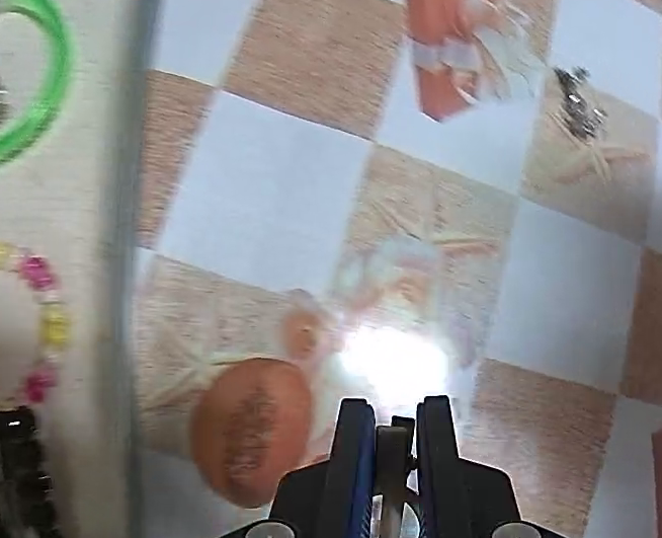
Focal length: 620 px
**Question:** how far away is pixel 12,105 from the camera in this shot
[mm]
**Answer:** 208 millimeters

**Question:** Which has the larger distance to the camera, pixel 133,425 or pixel 438,220?
**Answer:** pixel 438,220

**Question:** i need the depth for pixel 559,421
[mm]
**Answer:** 230 millimeters

**Question:** Say the depth of pixel 529,157. [mm]
**Answer:** 247 millimeters

**Question:** Distance, pixel 305,477 to pixel 344,82 (mm)?
**Answer:** 176 millimeters

**Question:** what is distance of pixel 305,477 to the camera
[mm]
**Answer:** 102 millimeters

